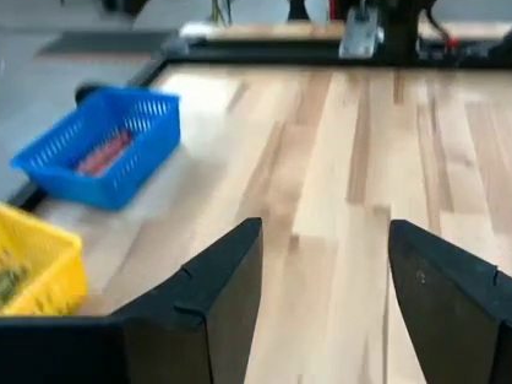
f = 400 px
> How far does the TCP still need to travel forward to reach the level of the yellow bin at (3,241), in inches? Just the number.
7.9
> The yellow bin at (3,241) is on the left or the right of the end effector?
left
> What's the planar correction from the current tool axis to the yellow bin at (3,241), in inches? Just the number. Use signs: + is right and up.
(-10.3, -4.8)
